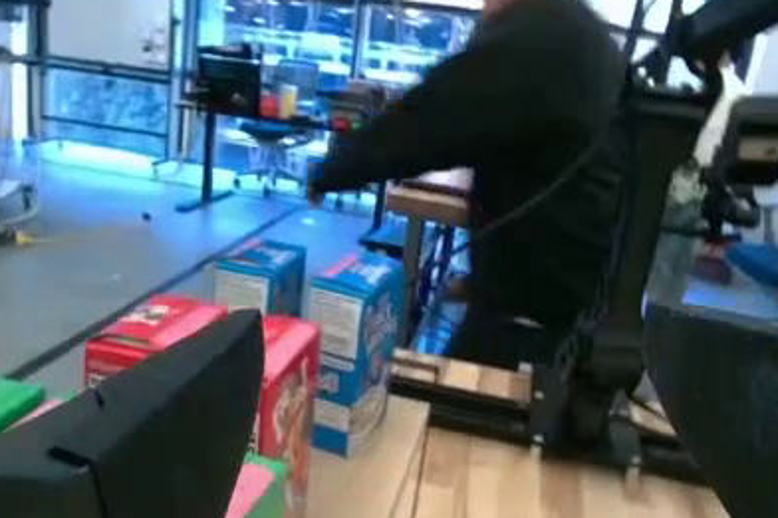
In the photo, the green box at column 264, row 487 is found to the left of the gripper.
The arm's lateral step to align the jaws with the blue box at column 358, row 288 is 0.034 m to the left.
The approach-axis offset between the TCP and the blue box at column 358, row 288 is 0.283 m.
